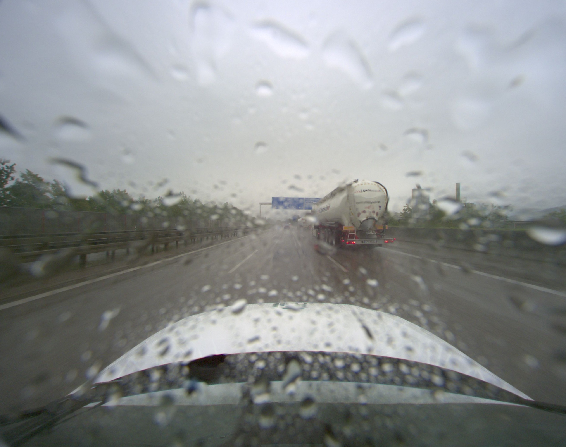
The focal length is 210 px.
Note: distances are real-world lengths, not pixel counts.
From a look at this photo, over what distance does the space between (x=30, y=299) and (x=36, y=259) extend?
3086mm

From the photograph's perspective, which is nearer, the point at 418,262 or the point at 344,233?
the point at 418,262

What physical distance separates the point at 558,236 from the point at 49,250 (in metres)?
17.6

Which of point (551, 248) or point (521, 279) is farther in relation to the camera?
point (551, 248)

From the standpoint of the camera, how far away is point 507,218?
56.4 ft

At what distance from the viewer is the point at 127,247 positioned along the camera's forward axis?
33.2 ft

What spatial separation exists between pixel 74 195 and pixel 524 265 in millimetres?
45724

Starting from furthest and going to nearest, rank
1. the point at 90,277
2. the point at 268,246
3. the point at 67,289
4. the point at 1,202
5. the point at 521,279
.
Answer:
the point at 268,246 → the point at 1,202 → the point at 90,277 → the point at 521,279 → the point at 67,289

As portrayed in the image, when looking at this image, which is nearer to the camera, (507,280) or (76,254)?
(507,280)

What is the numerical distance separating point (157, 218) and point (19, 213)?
23.7 meters

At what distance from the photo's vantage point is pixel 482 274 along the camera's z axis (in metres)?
6.07

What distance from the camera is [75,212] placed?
27.7 metres

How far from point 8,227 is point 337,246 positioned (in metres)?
32.2

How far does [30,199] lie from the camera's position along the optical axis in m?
25.6

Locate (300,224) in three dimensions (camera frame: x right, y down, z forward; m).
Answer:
(3.04, 0.56, 48.52)

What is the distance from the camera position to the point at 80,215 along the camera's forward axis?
28.6 metres

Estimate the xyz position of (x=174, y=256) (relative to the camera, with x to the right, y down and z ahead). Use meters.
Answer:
(-5.44, 1.65, 10.22)

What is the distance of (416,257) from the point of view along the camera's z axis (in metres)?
9.33

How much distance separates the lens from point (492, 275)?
5.93 m

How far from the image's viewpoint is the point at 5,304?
4160 millimetres

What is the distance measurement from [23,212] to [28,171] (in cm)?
757

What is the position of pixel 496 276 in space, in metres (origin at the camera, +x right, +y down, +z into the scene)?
(5.75, 1.46, 5.81)

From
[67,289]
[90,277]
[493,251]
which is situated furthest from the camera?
[493,251]
